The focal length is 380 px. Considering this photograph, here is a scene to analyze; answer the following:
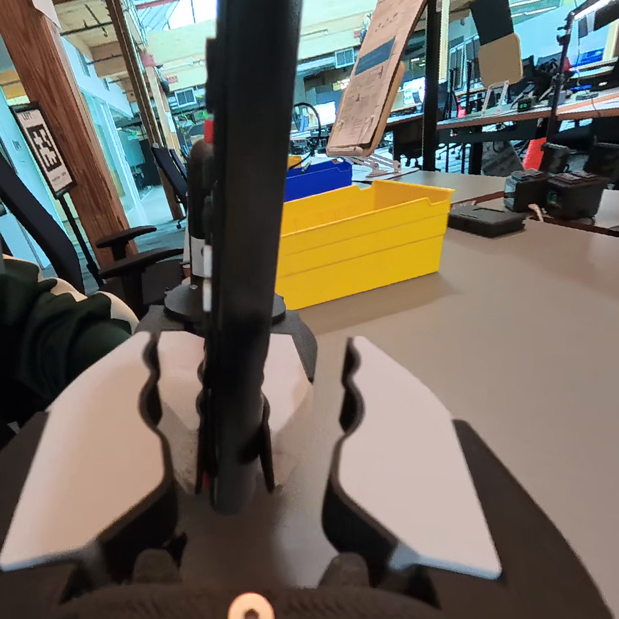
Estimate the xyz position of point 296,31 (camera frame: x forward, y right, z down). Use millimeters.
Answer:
(88, -4, -57)

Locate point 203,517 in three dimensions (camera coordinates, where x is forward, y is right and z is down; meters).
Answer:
(0.228, -0.071, 0.139)

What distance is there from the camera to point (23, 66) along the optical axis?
1.448 metres

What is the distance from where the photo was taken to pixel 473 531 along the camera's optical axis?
67mm

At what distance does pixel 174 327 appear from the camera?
19.4cm

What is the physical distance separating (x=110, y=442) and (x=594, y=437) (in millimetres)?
296

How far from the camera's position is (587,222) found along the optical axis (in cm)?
63.3

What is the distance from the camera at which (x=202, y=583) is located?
0.618 ft

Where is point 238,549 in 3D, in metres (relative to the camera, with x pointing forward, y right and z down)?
(0.206, -0.042, 0.144)

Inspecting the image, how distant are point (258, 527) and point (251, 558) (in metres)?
0.020

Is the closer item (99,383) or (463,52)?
(99,383)

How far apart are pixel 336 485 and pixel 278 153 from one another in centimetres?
7.6

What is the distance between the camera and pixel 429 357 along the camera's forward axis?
0.368 m

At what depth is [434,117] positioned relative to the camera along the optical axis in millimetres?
1645

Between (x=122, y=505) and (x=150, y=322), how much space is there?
14.6cm

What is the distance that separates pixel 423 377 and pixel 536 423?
87 millimetres

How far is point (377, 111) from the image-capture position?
119.3 cm

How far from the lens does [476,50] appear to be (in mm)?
3512
